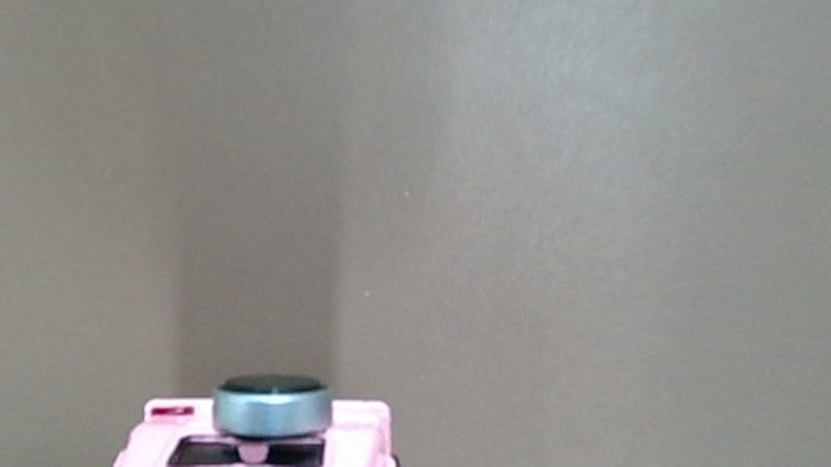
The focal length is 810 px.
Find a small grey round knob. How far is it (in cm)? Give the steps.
Location: (262, 407)
Opposite edges: (214, 407), (331, 407)
Size in pixels = 331 - 214 = 117 px
Physical size ~ 2.2 cm
Distance from the camera = focal length * physical size / size in pixels = 810 * 2.2 / 117 = 15.2 cm
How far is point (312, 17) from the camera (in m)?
0.257
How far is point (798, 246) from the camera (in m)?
0.249
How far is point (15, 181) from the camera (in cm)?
26.8
